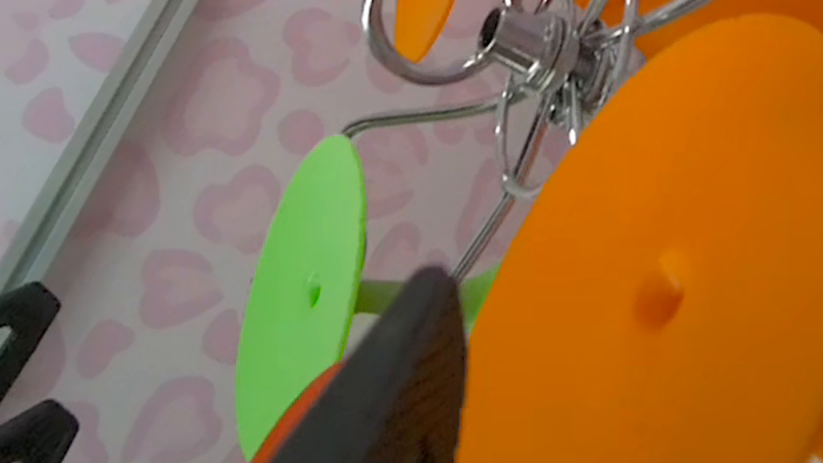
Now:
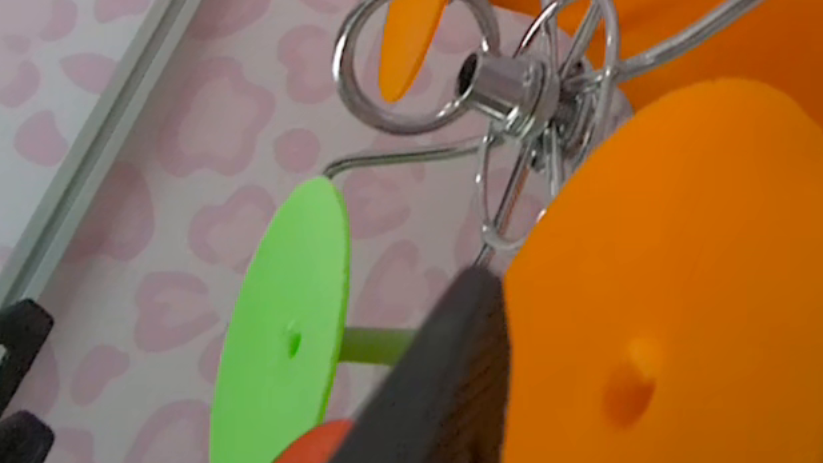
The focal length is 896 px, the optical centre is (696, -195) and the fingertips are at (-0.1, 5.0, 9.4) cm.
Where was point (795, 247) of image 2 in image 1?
[822, 166]
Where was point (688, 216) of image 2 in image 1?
[712, 140]
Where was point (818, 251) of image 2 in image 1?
out of view
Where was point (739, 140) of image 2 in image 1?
[767, 67]
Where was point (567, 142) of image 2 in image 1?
[586, 95]
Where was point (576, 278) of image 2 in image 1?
[603, 205]
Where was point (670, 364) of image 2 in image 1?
[698, 276]
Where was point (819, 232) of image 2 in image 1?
out of view
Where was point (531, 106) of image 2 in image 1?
[551, 60]
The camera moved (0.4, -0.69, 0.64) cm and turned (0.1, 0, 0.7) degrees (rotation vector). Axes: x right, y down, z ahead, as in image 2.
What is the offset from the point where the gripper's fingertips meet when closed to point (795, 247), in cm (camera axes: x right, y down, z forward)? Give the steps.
Same point in image 1: (822, 166)
Lens distortion: small
Corrected for the turn = (822, 166) rotated by (-0.1, 0, -0.7) degrees = (827, 166)
Disparity in y = 166 - 247 = -81 px
Pixels from centre = 166 - (-195) = 361 px
Depth = (focal length * move down - pixels from centre * move ahead) / disparity = (896 * (-0.69) - 361 * 0.64) / (-81) = (-618.24 - 231.04) / (-81) = -849.28 / (-81) = 10.5 cm
Right of the camera ~ 1.2 cm
Down from the camera ~ 4.9 cm
From the fingertips = (right, down, depth) - fingertips = (1.2, 4.9, 10.5) - (-0.1, 5.0, 9.4) = (1.3, -0.1, 1.1) cm
Between the fingers? maybe
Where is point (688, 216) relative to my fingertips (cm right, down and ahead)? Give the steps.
Same point in image 1: (712, 140)
Lens distortion: small
Corrected for the turn = (712, 140) rotated by (-0.1, 0, -0.7) degrees = (716, 142)
Disparity in y = 142 - 216 = -74 px
Pixels from centre = 142 - (-195) = 337 px
Depth = (focal length * move down - pixels from centre * move ahead) / disparity = (896 * (-0.69) - 337 * 0.64) / (-74) = (-618.24 - 215.68) / (-74) = -833.92 / (-74) = 11.3 cm
Right of the camera ~ -0.1 cm
Down from the camera ~ 4.9 cm
From the fingertips = (right, down, depth) - fingertips = (-0.1, 4.9, 11.3) - (-0.1, 5.0, 9.4) = (0.0, -0.1, 1.9) cm
Between the fingers? no
